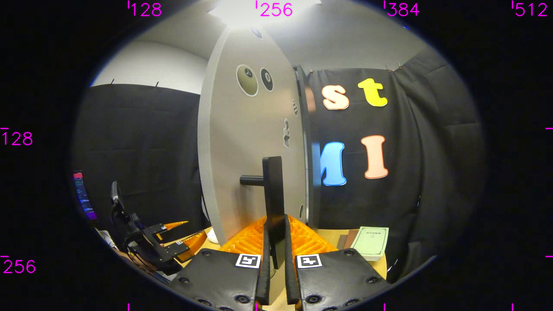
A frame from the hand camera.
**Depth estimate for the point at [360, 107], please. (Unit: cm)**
68.8 cm.

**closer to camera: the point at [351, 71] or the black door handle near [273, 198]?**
The black door handle near [273, 198].

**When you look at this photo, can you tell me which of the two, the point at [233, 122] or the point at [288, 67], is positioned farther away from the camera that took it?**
The point at [288, 67].

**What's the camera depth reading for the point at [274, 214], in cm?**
10.8 cm.

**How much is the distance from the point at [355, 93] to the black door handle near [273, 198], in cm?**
94.0 cm.

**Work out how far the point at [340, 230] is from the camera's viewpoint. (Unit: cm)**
69.3 cm.

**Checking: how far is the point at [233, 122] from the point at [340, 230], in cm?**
91.3 cm.

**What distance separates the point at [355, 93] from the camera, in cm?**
69.7 cm.

